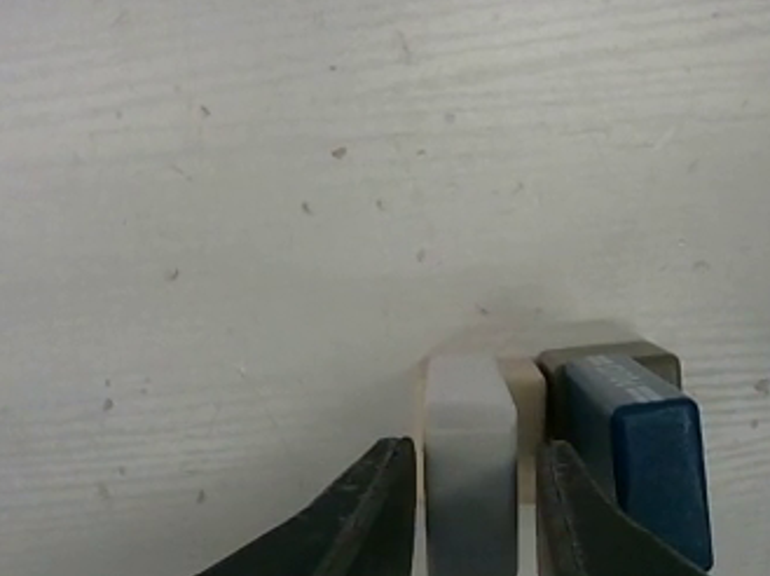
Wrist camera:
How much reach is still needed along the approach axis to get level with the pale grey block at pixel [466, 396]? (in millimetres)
19 millimetres

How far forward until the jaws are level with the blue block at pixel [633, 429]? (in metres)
0.009 metres

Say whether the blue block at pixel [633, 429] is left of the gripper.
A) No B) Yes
A

